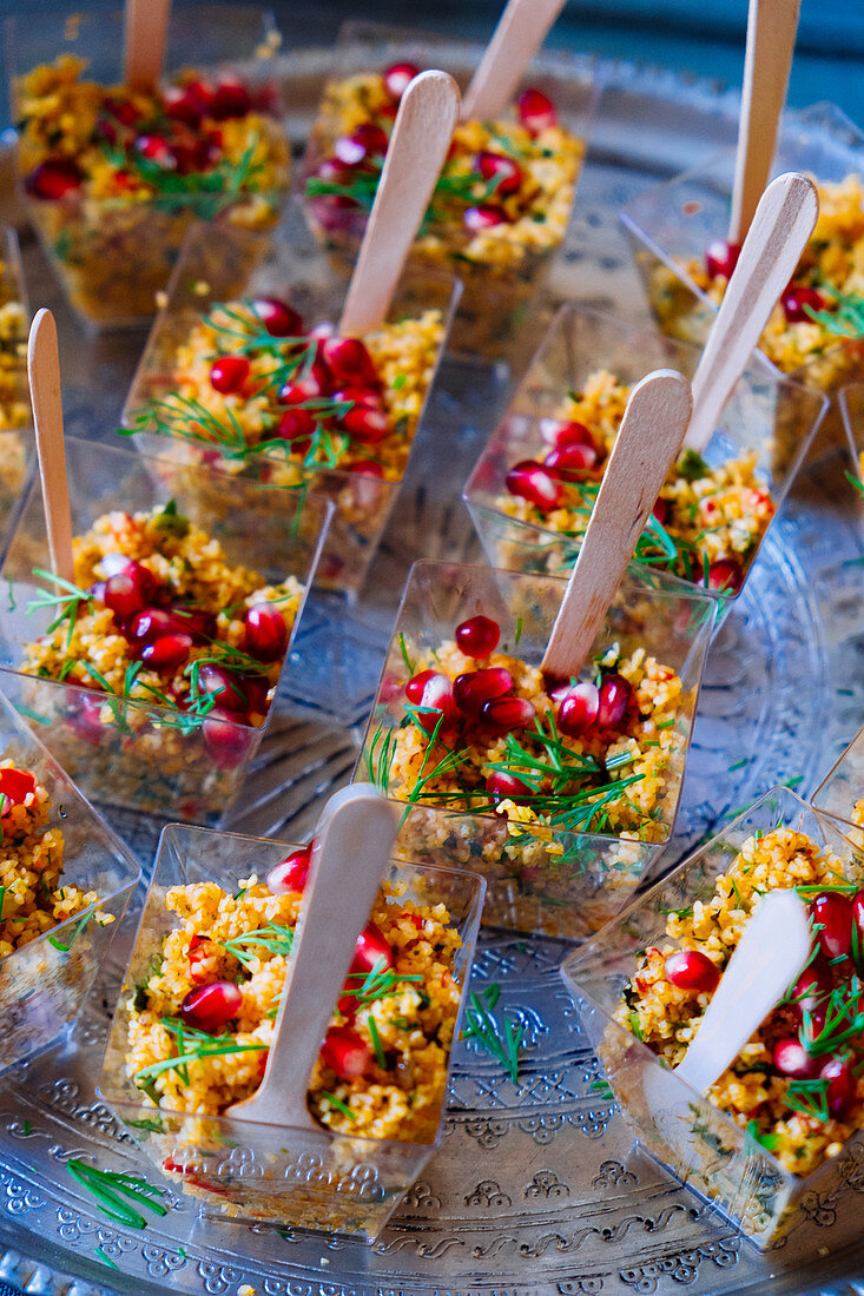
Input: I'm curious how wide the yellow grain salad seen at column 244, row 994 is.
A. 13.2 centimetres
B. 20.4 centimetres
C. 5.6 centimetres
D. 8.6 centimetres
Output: C. 5.6 centimetres
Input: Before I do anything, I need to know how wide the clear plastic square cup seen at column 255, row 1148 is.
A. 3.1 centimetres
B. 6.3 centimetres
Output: B. 6.3 centimetres
